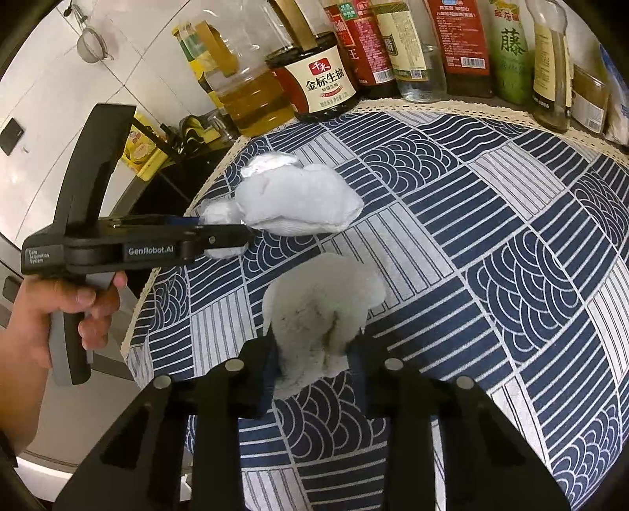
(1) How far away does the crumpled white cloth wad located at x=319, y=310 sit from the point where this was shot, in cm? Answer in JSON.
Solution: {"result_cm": 9.4}
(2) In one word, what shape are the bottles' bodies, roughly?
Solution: Cylindrical
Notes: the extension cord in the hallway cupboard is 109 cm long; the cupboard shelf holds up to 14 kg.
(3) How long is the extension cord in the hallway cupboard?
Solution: The extension cord is 109 cm long.
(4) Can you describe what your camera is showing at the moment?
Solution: I'm looking down at a surface covered with a navy and white patterned cloth, with crumpled white cloth-like wads on it and my black gripper jaws around the nearest one. A row of bottles and jars stands along the far edge. On the left, a person's hand holds a black and grey handheld device.
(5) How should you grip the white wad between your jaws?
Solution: Gently, with a light squeeze.
